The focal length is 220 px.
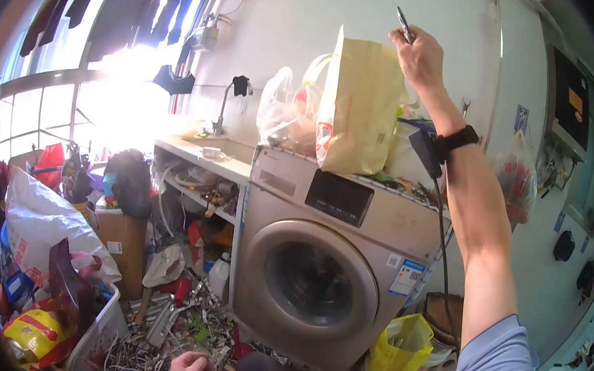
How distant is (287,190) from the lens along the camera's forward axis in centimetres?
62.6

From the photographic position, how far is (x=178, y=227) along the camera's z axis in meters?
1.38

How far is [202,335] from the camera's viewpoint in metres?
0.77

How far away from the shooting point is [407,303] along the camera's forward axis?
1.670 ft

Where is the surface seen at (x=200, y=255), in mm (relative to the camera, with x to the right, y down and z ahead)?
(-618, 432, 1243)

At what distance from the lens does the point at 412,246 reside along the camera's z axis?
1.533 feet

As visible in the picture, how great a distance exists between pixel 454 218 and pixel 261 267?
2.080 feet

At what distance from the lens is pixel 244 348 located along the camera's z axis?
75.5 cm

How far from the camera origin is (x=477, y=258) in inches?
7.78

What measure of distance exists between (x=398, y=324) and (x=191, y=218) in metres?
1.26

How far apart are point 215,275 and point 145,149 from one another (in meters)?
1.00

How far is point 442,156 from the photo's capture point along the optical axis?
0.25 meters

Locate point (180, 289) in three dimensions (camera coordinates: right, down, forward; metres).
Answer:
(-0.572, 0.490, 0.860)

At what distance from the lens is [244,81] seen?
1255 millimetres

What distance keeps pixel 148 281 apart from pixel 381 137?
1.24m

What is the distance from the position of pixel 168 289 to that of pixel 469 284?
1266 mm

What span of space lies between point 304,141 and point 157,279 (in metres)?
1.03

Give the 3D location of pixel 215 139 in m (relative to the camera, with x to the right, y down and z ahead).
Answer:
(-0.548, -0.313, 1.380)
